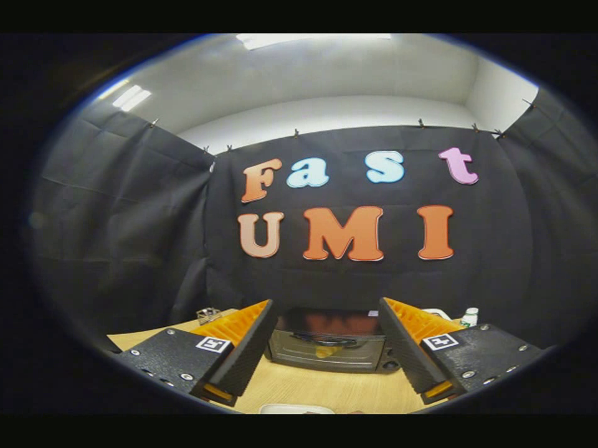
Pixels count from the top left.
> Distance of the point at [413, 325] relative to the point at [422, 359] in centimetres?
3.9 centimetres
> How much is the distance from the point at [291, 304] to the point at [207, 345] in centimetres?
100.5 centimetres
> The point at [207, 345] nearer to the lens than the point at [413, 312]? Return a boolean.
true
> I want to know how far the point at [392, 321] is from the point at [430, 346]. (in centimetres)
4.6 centimetres
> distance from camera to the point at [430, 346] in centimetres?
5.6 centimetres
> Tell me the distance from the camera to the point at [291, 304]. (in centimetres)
98.1 centimetres
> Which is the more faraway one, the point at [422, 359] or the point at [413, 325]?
the point at [413, 325]
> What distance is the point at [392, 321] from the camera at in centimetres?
10.2 centimetres
